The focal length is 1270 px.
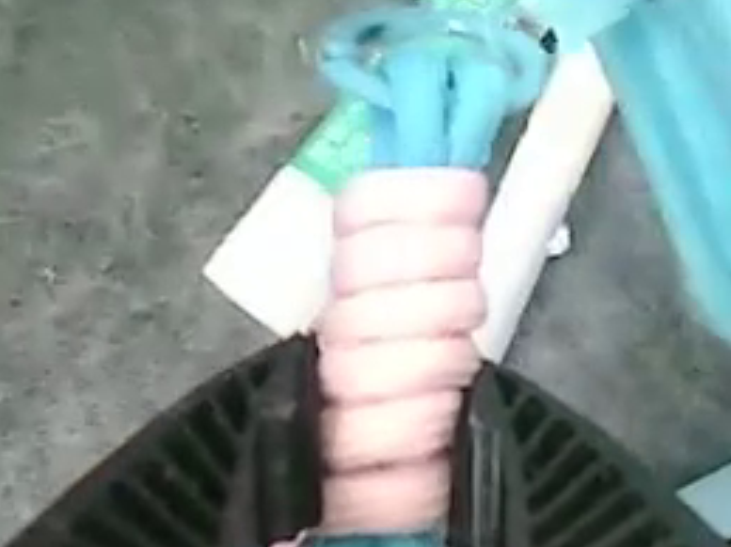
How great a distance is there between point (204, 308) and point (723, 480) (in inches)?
3.72

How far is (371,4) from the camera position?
0.21 m

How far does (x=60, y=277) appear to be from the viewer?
0.690 ft

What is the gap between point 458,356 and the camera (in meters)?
0.13

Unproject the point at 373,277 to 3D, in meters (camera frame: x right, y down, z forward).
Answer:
(0.001, 0.000, 0.131)

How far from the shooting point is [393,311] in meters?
0.13

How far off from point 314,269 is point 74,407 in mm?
48

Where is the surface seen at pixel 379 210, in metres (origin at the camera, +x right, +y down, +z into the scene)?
(0.001, -0.007, 0.131)

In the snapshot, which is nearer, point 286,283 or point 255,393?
point 255,393

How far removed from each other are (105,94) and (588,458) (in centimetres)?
12.0

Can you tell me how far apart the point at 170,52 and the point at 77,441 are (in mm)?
65

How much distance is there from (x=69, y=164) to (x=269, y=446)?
0.338 ft

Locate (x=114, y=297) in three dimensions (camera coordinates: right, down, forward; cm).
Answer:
(-4.0, 0.4, 21.1)

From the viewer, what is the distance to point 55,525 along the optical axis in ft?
0.34

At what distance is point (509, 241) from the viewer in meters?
0.21

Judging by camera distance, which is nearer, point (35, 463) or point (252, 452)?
point (252, 452)

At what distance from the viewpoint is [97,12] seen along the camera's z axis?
0.678ft

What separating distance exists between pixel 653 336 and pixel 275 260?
7.0 centimetres

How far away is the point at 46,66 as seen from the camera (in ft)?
0.68

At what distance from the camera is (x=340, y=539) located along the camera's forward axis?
0.13 meters
